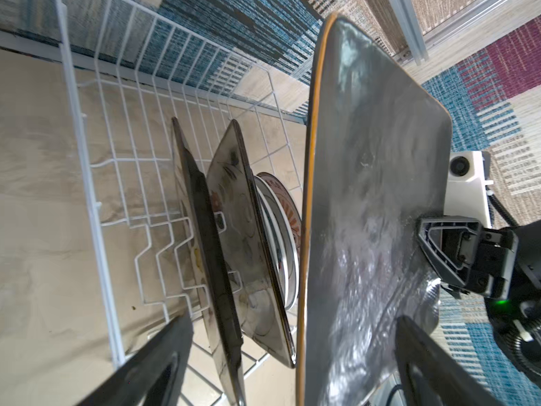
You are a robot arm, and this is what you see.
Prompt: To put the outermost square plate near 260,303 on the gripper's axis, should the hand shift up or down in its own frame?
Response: Down.

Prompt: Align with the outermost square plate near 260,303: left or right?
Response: Left.

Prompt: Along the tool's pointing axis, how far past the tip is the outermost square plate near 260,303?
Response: 11.7 centimeters.

